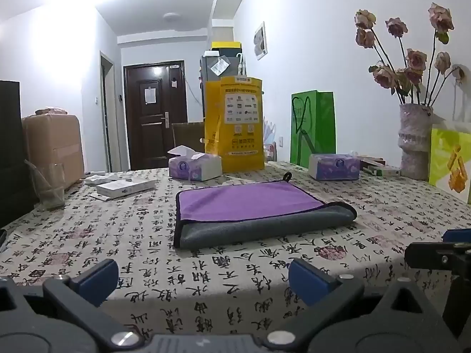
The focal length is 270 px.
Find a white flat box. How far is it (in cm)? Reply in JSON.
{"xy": [126, 185], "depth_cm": 65.9}
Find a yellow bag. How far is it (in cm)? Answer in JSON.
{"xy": [235, 121], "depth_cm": 80.2}
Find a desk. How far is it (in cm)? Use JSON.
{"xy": [384, 243], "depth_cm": 31.9}
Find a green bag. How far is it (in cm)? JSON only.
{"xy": [312, 128], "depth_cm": 83.0}
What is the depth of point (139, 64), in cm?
462.2
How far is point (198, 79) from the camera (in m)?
4.76
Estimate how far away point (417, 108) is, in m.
0.59
